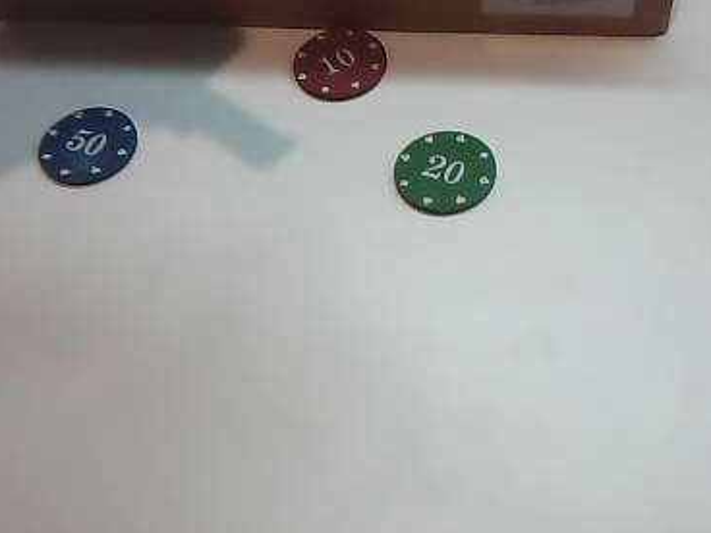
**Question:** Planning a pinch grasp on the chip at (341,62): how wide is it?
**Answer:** approximately 3.9 centimetres

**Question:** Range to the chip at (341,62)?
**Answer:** approximately 36.0 centimetres

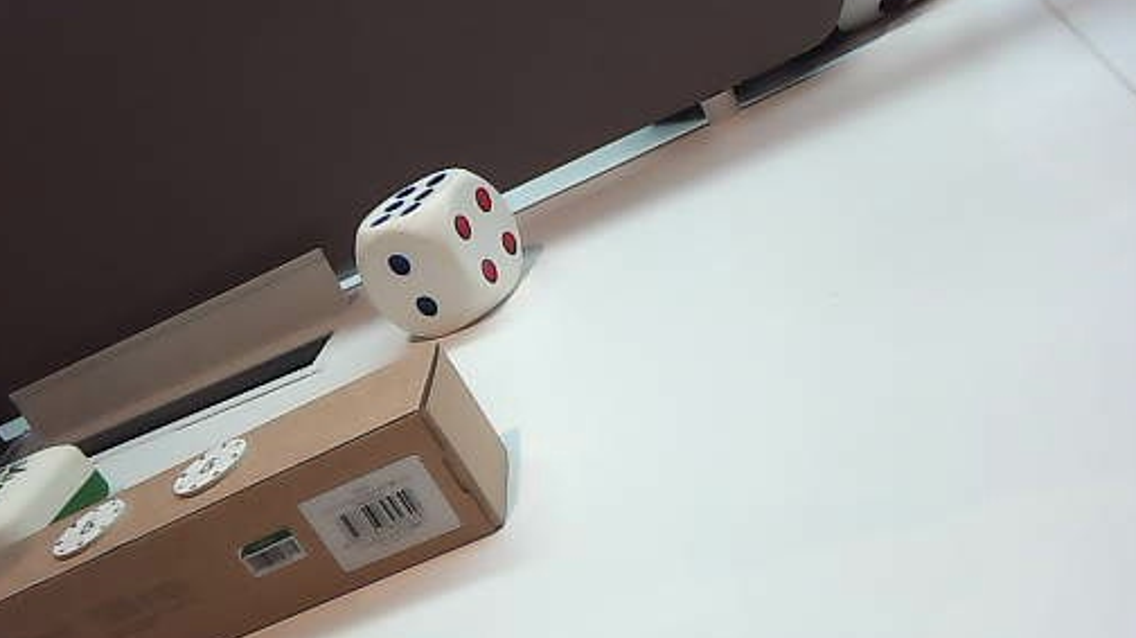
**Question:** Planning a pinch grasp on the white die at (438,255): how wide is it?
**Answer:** approximately 11.0 centimetres

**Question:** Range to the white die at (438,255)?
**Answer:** approximately 63.2 centimetres

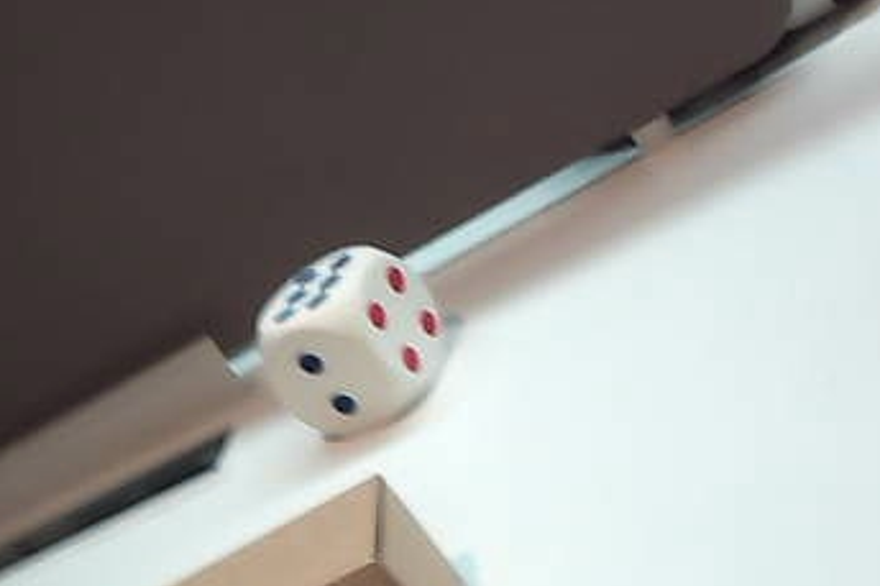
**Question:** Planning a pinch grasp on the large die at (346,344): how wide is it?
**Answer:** approximately 11.1 centimetres

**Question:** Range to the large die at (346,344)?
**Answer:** approximately 64.4 centimetres

